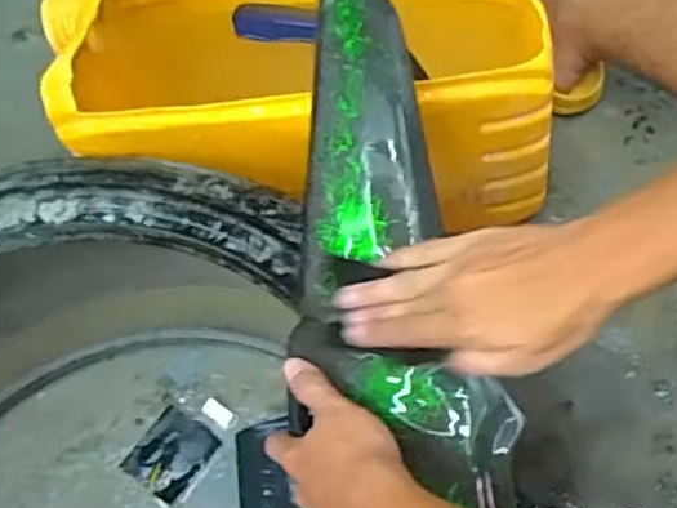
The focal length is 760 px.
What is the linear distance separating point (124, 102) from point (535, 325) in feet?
1.289

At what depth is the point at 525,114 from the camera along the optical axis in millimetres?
617

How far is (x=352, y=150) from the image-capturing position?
0.507 m

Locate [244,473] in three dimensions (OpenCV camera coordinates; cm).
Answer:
(-8.1, 20.1, 70.9)

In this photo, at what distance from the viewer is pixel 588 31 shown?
0.768 m

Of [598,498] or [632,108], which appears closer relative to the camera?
[598,498]

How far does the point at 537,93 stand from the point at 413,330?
259 millimetres

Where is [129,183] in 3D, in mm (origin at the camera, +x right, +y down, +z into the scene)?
(-142, -48, 595)

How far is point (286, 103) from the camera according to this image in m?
0.616

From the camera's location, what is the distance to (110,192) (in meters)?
0.596

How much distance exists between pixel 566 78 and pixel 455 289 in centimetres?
47.9

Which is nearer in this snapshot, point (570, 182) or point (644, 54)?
point (644, 54)

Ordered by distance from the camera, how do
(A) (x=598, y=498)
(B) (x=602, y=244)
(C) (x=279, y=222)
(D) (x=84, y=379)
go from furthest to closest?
1. (D) (x=84, y=379)
2. (A) (x=598, y=498)
3. (C) (x=279, y=222)
4. (B) (x=602, y=244)

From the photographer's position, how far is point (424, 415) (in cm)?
45.5

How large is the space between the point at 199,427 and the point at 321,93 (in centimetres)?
35.7

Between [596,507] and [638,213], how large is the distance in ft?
1.173

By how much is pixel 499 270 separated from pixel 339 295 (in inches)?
4.58

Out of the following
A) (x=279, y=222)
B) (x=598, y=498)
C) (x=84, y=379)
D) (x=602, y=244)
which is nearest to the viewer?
(x=602, y=244)

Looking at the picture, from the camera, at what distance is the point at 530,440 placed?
0.654 metres

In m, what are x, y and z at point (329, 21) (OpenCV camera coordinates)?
(-0.001, -0.153, 0.534)

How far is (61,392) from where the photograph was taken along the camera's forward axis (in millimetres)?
784

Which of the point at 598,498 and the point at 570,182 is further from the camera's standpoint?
the point at 570,182

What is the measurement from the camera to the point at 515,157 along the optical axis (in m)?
0.658
